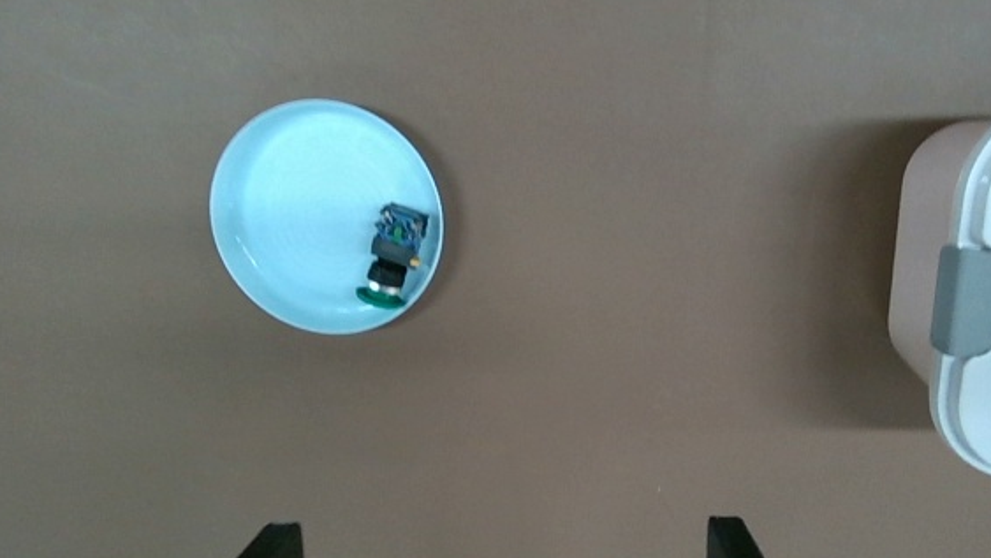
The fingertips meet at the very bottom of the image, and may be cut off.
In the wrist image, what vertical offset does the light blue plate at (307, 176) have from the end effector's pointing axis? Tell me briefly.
Jog 10.5 cm up.
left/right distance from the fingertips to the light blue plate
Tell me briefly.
About 18.6 cm left, I think.
